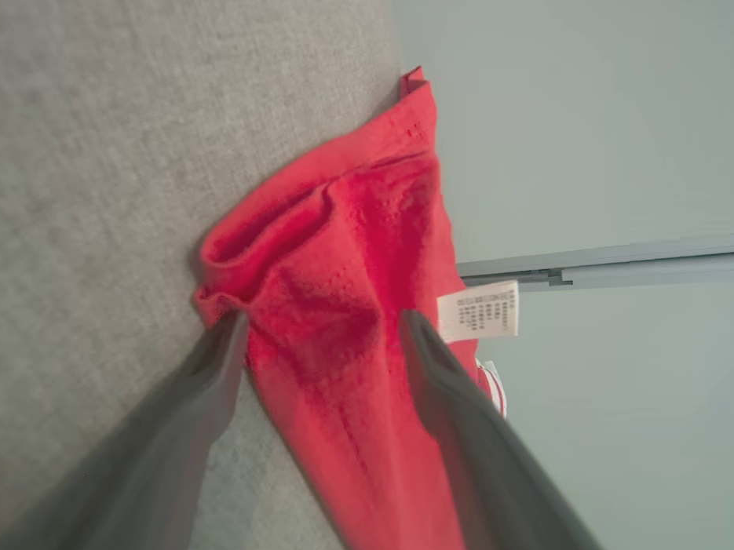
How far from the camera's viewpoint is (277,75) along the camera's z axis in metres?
0.11

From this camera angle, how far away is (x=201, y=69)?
82 mm

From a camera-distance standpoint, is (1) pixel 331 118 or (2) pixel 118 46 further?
(1) pixel 331 118

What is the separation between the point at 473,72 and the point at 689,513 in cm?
93.3

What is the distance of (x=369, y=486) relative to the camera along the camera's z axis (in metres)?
0.11

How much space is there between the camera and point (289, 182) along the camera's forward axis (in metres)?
0.10

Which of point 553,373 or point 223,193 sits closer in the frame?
point 223,193

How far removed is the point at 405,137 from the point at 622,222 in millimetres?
536

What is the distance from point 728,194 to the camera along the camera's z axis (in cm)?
52.1

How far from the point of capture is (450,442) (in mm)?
75

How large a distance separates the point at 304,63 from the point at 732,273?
70.4 cm

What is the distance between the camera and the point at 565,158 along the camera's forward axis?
554mm

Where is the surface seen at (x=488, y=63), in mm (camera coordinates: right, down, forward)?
(160, -279, 517)

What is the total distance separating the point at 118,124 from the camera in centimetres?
6.5

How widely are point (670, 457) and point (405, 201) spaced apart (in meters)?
0.91

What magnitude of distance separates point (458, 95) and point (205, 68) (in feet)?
1.75

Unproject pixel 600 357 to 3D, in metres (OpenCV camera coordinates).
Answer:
(0.398, 0.141, 0.700)

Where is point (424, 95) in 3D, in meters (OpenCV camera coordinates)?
(0.027, -0.085, 0.184)

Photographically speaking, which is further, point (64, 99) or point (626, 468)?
point (626, 468)

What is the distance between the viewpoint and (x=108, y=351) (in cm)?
6.3

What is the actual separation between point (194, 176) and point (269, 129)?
0.03 m

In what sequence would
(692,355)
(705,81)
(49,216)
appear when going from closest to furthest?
(49,216)
(705,81)
(692,355)

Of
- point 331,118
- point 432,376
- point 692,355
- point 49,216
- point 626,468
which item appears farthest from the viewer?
point 626,468
